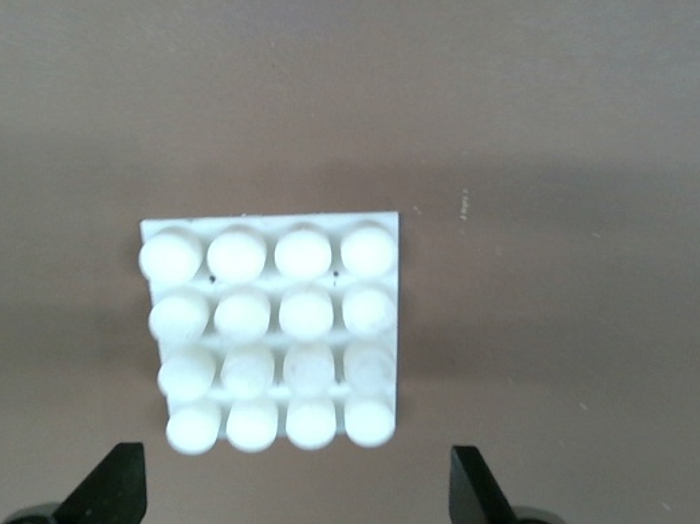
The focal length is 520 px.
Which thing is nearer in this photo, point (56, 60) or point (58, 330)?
point (56, 60)

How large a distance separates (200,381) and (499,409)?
170 millimetres

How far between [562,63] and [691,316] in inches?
6.29

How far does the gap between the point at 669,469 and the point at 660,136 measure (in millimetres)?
207

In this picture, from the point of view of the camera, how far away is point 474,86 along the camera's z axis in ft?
0.806

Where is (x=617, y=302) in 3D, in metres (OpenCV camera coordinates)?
(0.146, 0.022, 0.285)

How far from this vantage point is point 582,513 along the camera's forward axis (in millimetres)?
329

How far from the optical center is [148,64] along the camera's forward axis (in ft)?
0.764

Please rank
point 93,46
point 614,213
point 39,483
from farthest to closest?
point 39,483
point 614,213
point 93,46

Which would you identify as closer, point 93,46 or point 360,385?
point 93,46

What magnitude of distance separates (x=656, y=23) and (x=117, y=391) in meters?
0.329

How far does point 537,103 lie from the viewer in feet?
0.820

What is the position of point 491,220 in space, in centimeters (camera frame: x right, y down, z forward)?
(7.2, -2.1, 26.7)

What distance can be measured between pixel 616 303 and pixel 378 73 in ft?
0.583

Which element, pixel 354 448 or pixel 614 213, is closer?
pixel 614 213

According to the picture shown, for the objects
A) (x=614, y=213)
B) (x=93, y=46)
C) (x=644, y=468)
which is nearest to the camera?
(x=93, y=46)

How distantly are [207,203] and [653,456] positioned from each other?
0.303 metres

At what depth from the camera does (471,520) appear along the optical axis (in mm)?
125

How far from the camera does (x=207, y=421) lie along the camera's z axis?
277 mm

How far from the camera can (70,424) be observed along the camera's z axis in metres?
0.287

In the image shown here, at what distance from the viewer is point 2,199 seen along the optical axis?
0.247 meters

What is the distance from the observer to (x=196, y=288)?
26.4 centimetres

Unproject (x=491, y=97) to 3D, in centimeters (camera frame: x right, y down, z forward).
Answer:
(6.7, -7.8, 24.8)
